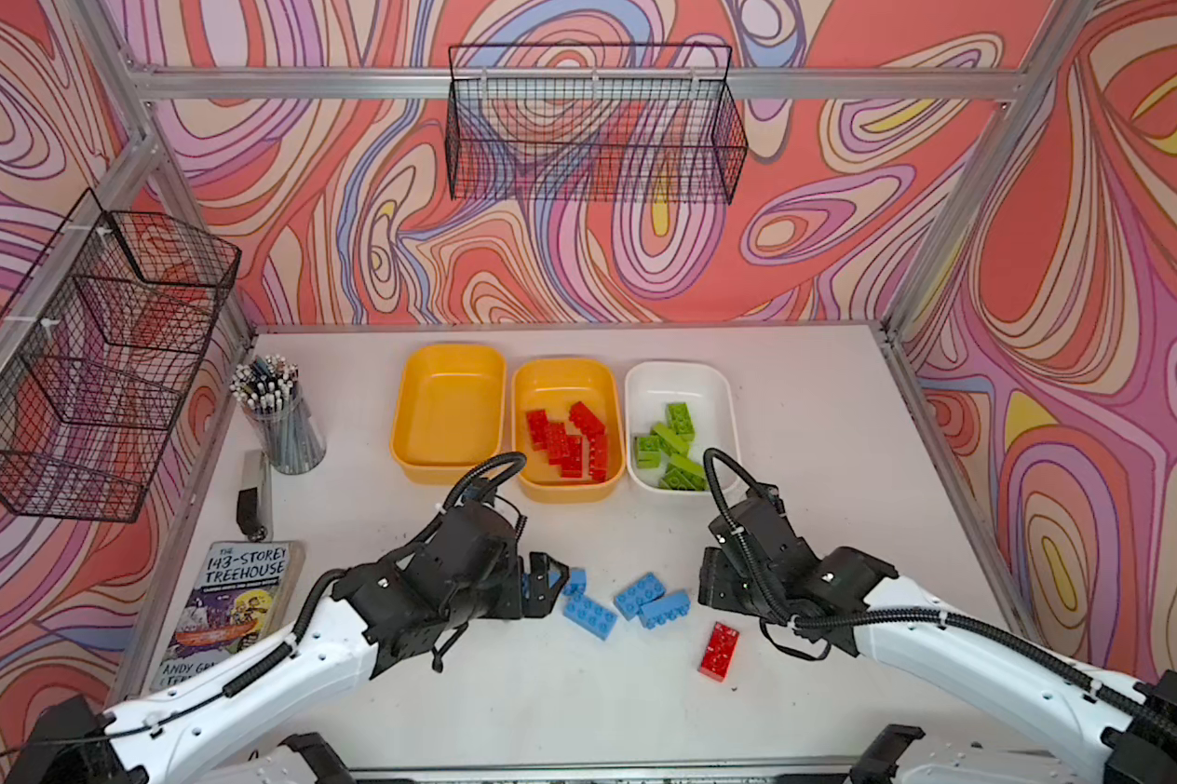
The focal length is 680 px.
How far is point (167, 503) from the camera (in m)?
1.028
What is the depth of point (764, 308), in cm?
127.2
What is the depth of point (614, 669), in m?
0.859
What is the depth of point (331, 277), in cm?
120.3
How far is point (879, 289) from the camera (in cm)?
124.9
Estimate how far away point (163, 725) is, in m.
0.436
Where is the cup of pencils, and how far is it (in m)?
(267, 389), 0.915 m
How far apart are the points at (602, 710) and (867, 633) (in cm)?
37.5
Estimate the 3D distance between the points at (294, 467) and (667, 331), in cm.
70.1
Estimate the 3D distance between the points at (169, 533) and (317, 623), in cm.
62.7
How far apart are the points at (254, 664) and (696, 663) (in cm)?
55.6
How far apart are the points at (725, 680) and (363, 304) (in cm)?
86.0
